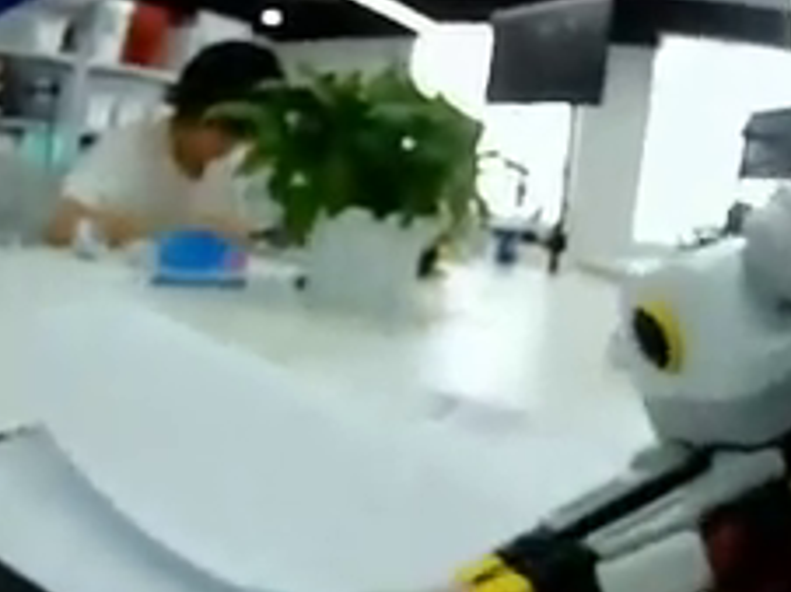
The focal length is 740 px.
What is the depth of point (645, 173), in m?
5.01
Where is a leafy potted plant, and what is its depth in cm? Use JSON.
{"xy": [365, 159], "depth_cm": 82.3}
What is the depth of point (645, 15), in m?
4.86
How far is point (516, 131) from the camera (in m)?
4.81
